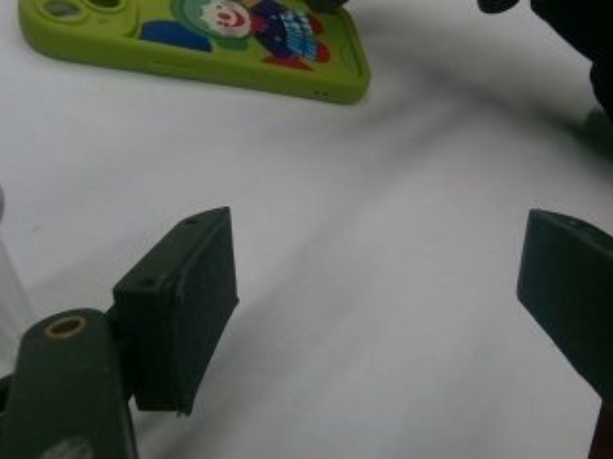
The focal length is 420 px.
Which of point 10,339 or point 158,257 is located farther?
point 10,339

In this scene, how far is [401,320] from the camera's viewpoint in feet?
0.512

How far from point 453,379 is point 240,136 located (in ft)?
0.426

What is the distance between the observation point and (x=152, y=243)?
0.143m

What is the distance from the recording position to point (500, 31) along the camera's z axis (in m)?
0.328

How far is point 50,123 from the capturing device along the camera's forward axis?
0.156 meters

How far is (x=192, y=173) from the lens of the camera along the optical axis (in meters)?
0.164

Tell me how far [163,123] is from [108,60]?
36mm

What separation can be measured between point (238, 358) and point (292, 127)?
10.9 centimetres

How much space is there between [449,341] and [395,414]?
0.038m

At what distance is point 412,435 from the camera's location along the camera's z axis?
0.439 ft

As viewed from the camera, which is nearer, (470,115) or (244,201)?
(244,201)

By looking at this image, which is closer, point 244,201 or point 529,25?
point 244,201

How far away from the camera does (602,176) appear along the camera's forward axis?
0.259m

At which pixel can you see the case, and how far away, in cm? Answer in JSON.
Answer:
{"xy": [207, 43], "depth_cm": 19.1}

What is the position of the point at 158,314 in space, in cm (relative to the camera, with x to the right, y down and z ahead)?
(-2.3, 1.3, 6.7)

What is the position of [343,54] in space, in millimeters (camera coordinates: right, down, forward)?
(20, -93, 220)

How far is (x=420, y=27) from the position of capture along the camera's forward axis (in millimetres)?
288
